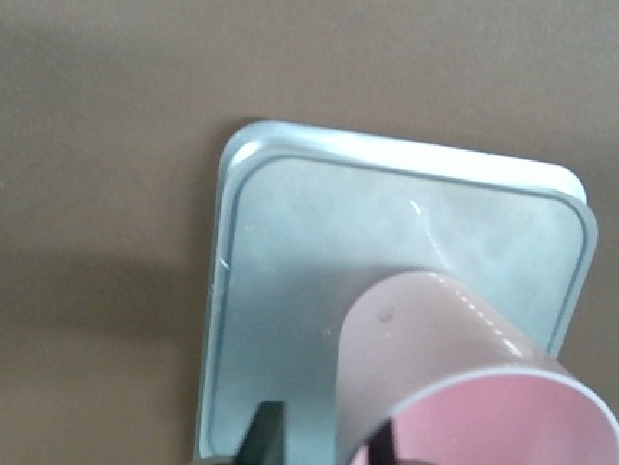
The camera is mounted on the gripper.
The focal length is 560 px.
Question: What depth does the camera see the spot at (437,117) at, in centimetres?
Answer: 22.5 centimetres

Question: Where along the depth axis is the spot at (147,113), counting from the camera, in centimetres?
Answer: 22.2 centimetres

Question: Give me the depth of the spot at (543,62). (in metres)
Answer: 0.219 metres

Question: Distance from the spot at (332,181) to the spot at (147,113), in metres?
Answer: 0.081 metres

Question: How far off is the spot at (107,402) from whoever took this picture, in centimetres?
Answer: 26.5 centimetres

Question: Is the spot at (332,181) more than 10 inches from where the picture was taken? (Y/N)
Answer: N

